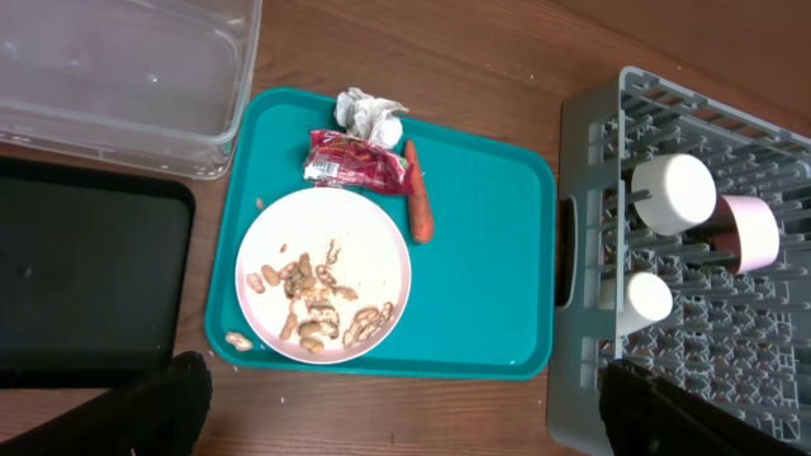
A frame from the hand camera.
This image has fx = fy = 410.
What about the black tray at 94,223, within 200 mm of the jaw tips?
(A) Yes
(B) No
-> (B) No
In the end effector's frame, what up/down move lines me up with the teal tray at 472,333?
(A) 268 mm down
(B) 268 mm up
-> (A) 268 mm down
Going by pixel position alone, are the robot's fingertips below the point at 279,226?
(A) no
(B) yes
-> (B) yes
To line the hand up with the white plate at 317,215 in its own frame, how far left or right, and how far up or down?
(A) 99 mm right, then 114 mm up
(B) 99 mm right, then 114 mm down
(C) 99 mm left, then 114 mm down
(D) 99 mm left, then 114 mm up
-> (C) 99 mm left, then 114 mm down
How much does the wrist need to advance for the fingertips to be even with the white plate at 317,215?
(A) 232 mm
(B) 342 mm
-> (B) 342 mm
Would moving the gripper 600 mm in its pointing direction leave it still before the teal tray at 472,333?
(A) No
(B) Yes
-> (A) No
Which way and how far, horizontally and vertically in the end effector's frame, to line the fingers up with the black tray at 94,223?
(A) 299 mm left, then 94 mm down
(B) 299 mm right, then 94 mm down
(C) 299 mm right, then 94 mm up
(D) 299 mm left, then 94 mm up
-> (A) 299 mm left, then 94 mm down
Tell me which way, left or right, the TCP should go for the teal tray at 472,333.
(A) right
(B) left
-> (A) right
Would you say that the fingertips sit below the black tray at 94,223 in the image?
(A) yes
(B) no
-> (A) yes
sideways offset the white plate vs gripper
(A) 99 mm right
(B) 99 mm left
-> (B) 99 mm left
